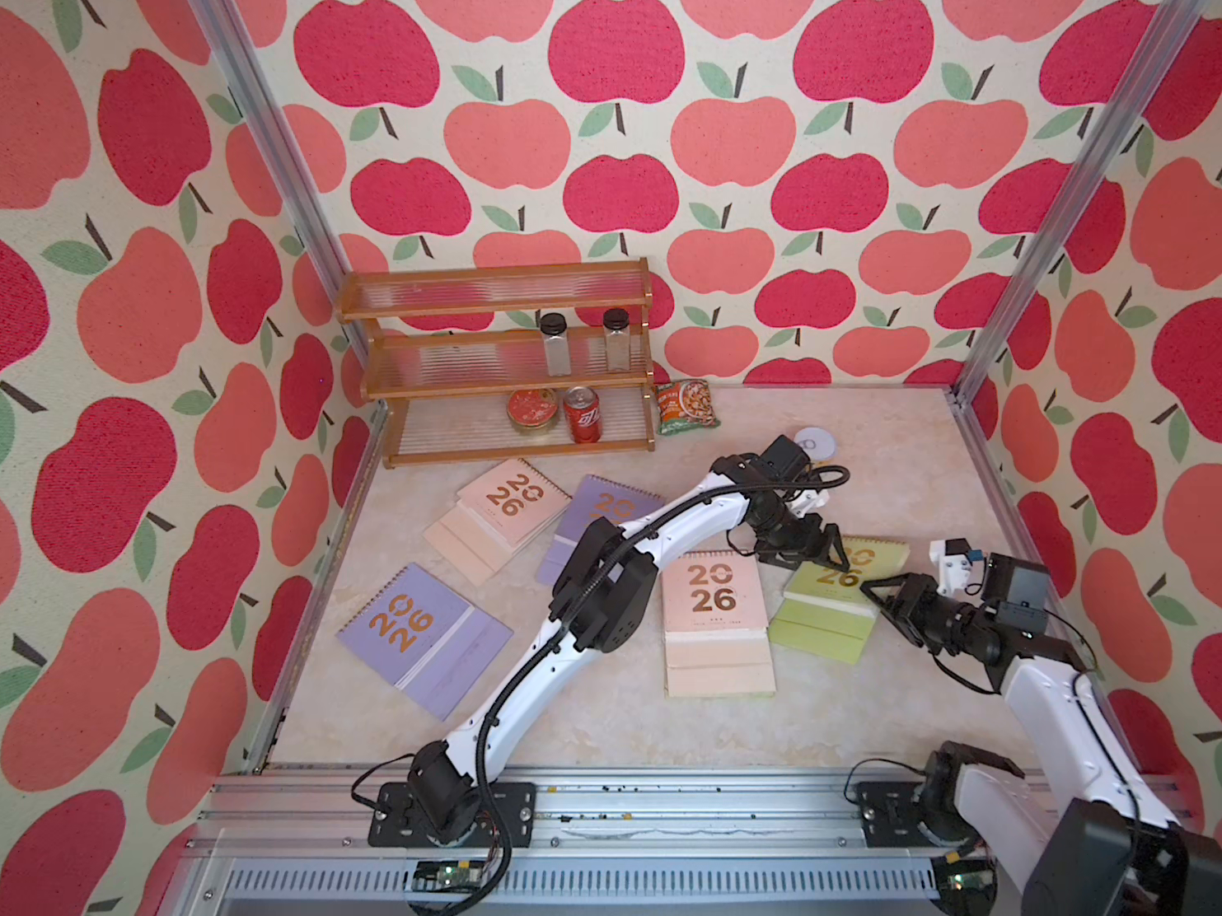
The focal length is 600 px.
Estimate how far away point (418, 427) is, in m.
1.170
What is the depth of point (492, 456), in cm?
112.2
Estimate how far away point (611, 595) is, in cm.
64.2
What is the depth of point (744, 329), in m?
1.169
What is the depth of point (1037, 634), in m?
0.631
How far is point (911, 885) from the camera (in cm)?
71.1
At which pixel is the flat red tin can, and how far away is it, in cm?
(529, 411), 113.0 cm
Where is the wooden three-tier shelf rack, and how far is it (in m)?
(485, 363), 1.184 m
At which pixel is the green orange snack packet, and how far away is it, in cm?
(683, 404), 116.8 cm
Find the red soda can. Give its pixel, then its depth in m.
(583, 409), 1.048 m
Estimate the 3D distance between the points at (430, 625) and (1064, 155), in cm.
118.4
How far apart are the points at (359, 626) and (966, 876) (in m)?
0.874
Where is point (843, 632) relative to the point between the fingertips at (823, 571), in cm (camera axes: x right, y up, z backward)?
-0.2, -6.3, 9.9
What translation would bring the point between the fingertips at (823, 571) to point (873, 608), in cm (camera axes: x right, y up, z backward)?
3.2, -2.5, 12.0
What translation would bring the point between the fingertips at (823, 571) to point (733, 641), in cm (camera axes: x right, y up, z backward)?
-14.6, -9.1, 5.2
